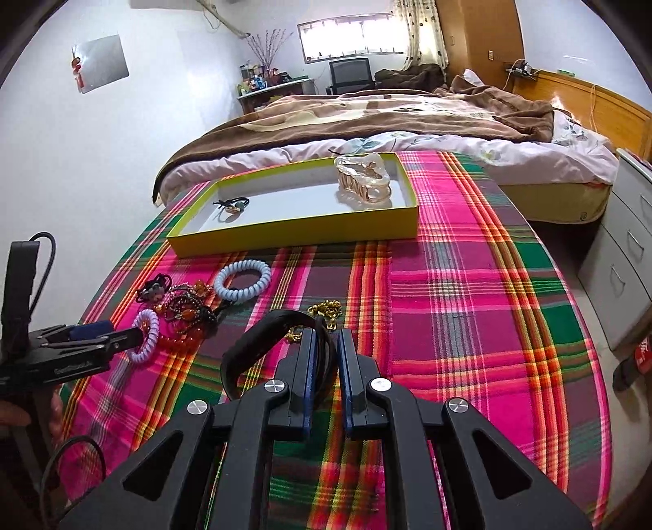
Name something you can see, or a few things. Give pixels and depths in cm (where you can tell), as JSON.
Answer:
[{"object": "black hair tie", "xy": [232, 204]}, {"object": "yellow box", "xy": [293, 237], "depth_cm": 23.4}, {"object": "small gold chain", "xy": [326, 310]}, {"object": "black band", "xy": [260, 338]}, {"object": "bed", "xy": [366, 118], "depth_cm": 80.0}]

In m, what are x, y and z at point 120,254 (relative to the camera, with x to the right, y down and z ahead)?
(-1.184, -0.113, 1.097)

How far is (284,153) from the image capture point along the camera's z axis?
68.0 centimetres

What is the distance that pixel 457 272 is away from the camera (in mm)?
184

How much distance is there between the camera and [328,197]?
0.300 meters

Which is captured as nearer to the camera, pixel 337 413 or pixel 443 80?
pixel 337 413

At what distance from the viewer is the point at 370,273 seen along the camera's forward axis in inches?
7.91

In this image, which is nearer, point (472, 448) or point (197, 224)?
point (472, 448)

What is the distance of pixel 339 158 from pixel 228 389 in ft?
0.913

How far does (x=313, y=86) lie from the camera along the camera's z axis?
7.163ft

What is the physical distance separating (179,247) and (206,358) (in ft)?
0.509

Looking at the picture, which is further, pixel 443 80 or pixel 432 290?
pixel 443 80

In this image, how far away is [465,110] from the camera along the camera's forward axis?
0.937 metres

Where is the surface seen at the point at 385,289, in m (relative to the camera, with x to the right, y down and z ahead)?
(0.046, 0.012, 0.186)

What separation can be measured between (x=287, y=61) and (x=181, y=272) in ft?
9.767

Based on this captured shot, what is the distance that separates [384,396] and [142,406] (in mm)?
192

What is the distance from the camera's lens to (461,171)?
0.310 metres

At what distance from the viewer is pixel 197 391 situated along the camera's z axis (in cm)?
14.9
